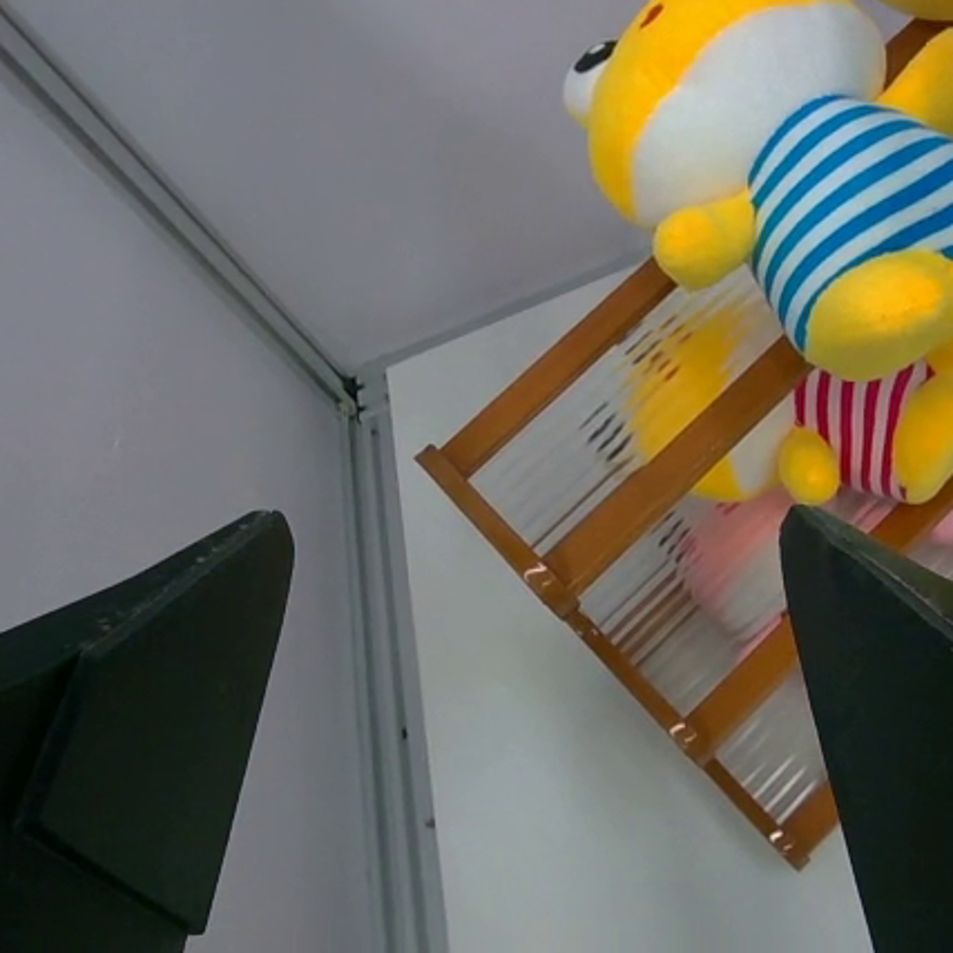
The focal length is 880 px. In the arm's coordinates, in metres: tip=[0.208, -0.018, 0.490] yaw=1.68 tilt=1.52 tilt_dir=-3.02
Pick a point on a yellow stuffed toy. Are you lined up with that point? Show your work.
Yellow stuffed toy: pixel (751, 137)
Spot straight below the gripper: (835, 909)
Gap right in the picture: about 0.051 m (as if seen from straight overhead; perspective puts the point's pixel left of the landing spot)
Gap up in the picture: about 0.187 m
Picture right, in the arm's axes = (cos(yaw), sin(yaw)) = (cos(1.68), sin(1.68)) = (-0.109, 0.994)
Picture up, in the arm's axes = (-sin(yaw), cos(yaw)) = (-0.994, -0.109)
Move = gap right * picture right + gap up * picture up = 0.051 * (-0.109, 0.994) + 0.187 * (-0.994, -0.109) = (-0.191, 0.030) m
Goal = tip + move = (0.208, -0.018) + (-0.191, 0.030) = (0.017, 0.012) m
Length of the move = sqrt((-0.191)^2 + 0.030^2) = 0.193 m
Lined up (within 0.02 m)? 0.193 >= 0.02, so no
